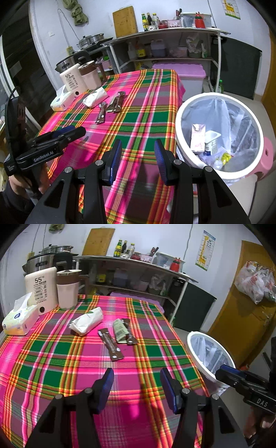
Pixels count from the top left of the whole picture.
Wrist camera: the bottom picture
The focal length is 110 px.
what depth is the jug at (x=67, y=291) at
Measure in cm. 26.1 cm
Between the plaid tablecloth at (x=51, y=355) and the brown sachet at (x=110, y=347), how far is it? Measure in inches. 5.2 in
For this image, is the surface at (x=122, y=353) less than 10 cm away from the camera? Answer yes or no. no
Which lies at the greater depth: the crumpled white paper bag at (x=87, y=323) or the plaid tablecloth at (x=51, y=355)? the crumpled white paper bag
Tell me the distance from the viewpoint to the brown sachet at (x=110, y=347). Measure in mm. 215 mm
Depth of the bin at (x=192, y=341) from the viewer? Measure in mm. 369 mm
